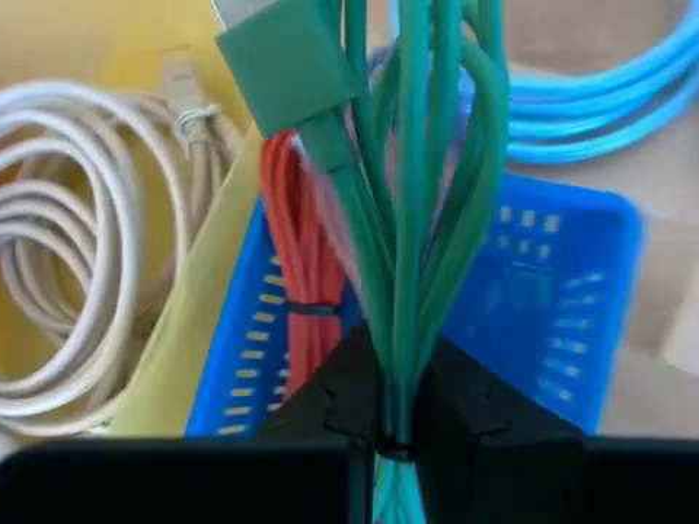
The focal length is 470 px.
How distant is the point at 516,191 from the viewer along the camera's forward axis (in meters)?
0.133

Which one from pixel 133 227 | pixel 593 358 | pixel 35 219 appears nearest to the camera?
pixel 593 358

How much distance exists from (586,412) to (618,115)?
11.0cm

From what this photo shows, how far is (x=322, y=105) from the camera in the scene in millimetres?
77

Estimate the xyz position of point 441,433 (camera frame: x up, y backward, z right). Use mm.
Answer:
(-27, -74, 14)

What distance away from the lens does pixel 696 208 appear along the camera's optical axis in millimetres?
168

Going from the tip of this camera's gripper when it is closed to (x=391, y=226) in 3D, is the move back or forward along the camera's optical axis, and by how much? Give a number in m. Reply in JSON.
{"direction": "back", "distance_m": 0.024}

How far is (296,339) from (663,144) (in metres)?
0.152

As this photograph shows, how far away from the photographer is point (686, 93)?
0.543ft

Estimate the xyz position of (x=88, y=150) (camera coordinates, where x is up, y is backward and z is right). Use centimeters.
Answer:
(4.4, -18.6, -10.3)

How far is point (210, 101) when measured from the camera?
22.7cm

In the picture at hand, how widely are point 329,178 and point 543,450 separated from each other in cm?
5.4

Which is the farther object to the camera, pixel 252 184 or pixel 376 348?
pixel 252 184

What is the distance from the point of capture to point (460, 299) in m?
0.187

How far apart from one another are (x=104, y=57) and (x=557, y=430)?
0.292 metres

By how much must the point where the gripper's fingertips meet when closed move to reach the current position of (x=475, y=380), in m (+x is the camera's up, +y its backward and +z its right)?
(0.000, 0.035, 0.010)

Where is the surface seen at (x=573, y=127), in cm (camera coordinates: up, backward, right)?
(5.0, -17.4, 8.2)

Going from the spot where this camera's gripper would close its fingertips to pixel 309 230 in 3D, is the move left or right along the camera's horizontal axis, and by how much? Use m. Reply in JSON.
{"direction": "left", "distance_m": 0.023}

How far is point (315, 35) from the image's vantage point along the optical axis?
0.075 meters

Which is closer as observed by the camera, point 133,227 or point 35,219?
point 133,227

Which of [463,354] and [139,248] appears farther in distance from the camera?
[139,248]

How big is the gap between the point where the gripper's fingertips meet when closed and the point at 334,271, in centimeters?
5.2

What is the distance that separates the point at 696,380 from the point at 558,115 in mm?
104

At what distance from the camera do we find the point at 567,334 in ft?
0.497

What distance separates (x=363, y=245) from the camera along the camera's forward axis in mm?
84

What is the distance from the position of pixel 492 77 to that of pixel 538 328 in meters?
0.119

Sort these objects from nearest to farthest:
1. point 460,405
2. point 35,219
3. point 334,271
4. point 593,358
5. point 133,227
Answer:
point 460,405
point 593,358
point 334,271
point 133,227
point 35,219
